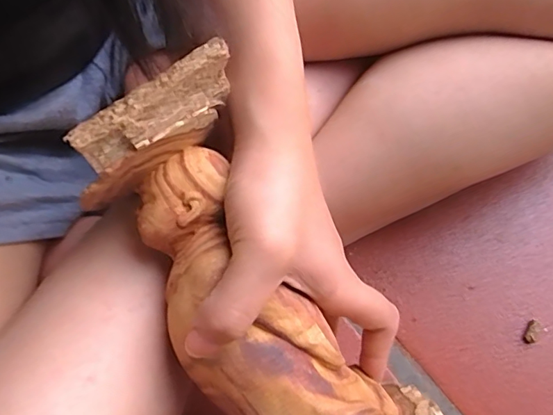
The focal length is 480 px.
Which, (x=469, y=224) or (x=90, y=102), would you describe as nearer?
(x=90, y=102)

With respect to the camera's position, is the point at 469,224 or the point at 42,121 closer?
the point at 42,121

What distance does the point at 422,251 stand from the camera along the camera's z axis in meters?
0.354

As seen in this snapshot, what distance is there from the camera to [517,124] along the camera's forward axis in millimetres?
268

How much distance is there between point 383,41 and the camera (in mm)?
295

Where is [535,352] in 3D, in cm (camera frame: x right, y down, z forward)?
(18.0, 10.0, 32.1)

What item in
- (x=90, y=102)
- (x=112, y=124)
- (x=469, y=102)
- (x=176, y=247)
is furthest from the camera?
(x=90, y=102)

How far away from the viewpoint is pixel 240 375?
20.7 centimetres

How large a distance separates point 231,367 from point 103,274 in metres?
0.079

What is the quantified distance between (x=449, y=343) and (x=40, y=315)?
0.255 m

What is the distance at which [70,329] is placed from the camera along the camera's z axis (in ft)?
0.712

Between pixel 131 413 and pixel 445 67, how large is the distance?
9.50 inches

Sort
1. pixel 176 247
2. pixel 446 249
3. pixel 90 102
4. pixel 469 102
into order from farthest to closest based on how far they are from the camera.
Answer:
1. pixel 446 249
2. pixel 90 102
3. pixel 469 102
4. pixel 176 247

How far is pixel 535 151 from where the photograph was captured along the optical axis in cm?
28.6

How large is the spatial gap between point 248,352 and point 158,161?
0.093 meters

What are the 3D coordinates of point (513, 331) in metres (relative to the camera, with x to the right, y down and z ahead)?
(0.167, 0.087, 0.327)

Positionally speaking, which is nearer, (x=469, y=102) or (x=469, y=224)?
(x=469, y=102)

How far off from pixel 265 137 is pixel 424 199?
12.0 centimetres

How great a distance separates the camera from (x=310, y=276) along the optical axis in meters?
0.216

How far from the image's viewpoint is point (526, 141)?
0.277 meters

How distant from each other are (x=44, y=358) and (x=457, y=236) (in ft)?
0.911

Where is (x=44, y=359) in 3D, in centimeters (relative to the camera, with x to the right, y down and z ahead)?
(-9.6, 6.3, 20.6)

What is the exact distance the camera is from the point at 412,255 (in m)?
0.355
